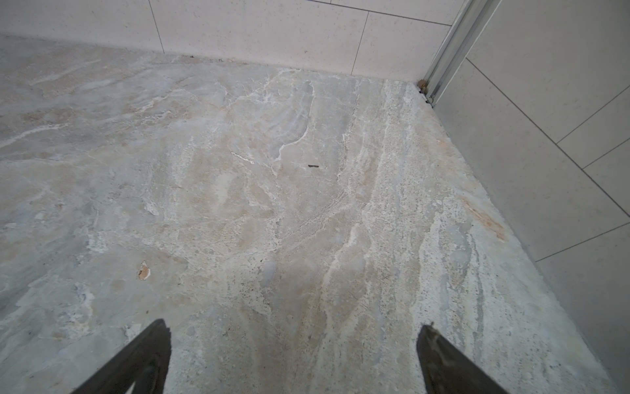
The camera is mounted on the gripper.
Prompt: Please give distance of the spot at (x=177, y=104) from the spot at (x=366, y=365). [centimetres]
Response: 30.6 cm

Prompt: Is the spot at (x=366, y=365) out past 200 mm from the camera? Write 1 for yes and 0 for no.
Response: 0

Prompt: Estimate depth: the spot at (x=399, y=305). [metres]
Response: 0.168 m.

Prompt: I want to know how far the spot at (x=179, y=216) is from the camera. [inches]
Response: The camera is 7.2 in from the spot at (x=179, y=216).

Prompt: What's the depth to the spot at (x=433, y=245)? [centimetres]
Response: 20.3 cm.

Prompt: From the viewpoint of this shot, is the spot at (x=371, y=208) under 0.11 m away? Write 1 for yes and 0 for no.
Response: 0

